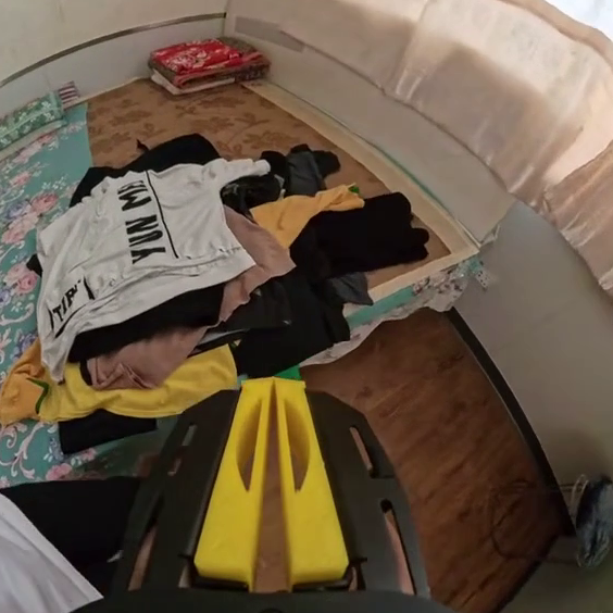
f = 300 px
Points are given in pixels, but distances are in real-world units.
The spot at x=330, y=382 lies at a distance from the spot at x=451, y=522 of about 94 cm.
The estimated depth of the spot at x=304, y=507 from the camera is 6 cm.
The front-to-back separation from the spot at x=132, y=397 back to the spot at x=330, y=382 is 82 cm.
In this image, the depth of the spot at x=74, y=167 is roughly 107 cm.
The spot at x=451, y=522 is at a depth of 115 cm.
